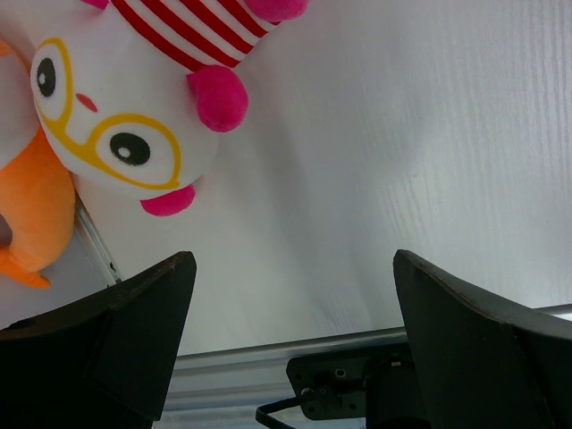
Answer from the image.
Input: Please tell me the depth of the surface at [8, 250] as seen from the camera. Give it in cm.
Output: 29.7
Input: which is deeper the surface at [497, 301] or the surface at [203, 94]
Output: surface at [203, 94]
Input: How far is the surface at [499, 161] located from the surface at [8, 250], in cm?
Output: 39.0
Input: Which is farther away in this picture, the surface at [499, 161] or the surface at [159, 112]?
Output: surface at [499, 161]
